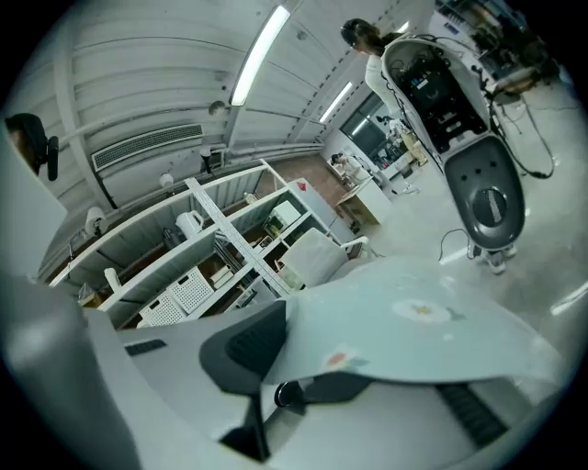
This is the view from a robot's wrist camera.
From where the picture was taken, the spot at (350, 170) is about 2.67 meters away.
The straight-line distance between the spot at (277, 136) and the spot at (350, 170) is 1.88 meters.
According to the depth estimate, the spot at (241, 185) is 1.66 meters from the camera.
